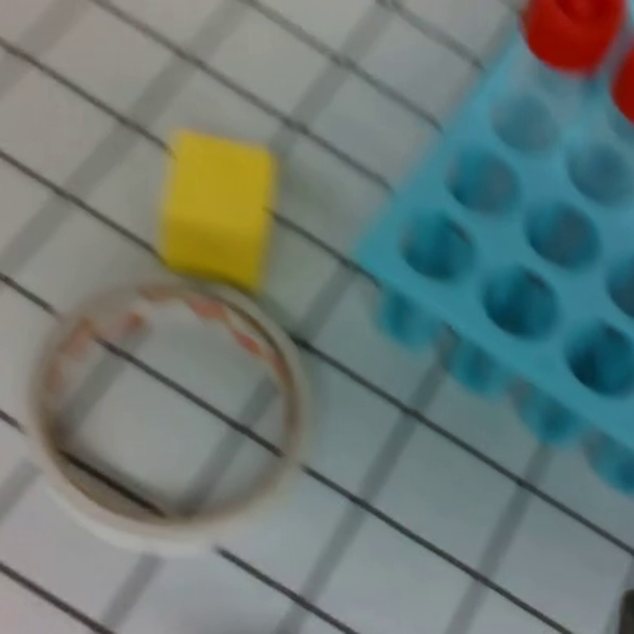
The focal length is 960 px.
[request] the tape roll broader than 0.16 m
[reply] No.
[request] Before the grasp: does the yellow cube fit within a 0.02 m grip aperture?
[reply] No.
